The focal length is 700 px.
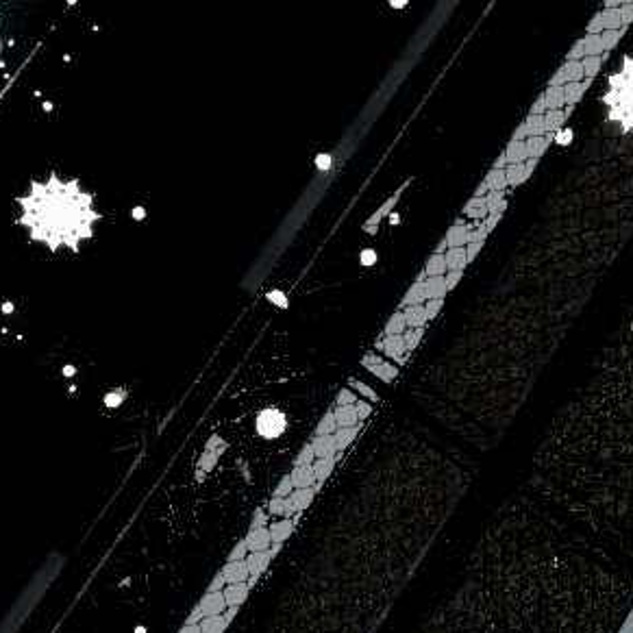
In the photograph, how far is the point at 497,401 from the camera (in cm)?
495

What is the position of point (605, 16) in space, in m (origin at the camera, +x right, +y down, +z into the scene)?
(3.45, -3.53, 8.13)

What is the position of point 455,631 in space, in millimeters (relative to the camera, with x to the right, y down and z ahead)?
(793, 1779, 3776)

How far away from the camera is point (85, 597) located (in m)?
2.42

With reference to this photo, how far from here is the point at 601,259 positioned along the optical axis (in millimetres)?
4893

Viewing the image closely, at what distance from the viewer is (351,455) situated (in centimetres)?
612

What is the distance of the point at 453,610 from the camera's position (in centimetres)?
388

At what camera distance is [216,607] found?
733 centimetres

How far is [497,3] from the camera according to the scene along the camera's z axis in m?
2.66

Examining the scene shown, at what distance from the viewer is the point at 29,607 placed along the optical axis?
7.42 m

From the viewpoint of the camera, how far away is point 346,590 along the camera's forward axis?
16.9 feet
